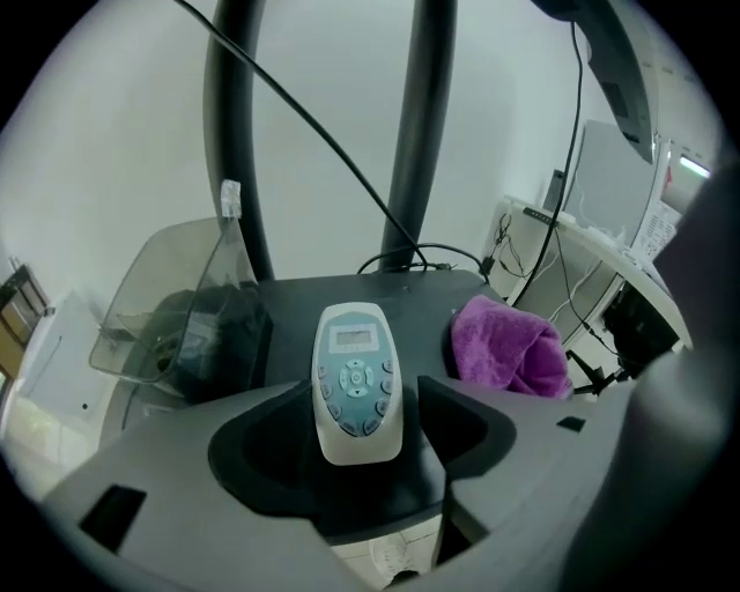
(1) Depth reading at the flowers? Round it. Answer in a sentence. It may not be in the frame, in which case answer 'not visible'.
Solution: not visible
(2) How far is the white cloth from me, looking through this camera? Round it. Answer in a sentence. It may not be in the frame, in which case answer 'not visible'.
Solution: not visible
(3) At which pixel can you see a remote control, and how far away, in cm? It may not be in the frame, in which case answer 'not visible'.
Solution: (359, 380), 9 cm
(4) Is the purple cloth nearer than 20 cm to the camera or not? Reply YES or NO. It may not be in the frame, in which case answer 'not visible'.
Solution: YES.
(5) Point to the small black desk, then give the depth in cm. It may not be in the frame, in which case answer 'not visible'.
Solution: (422, 304), 19 cm
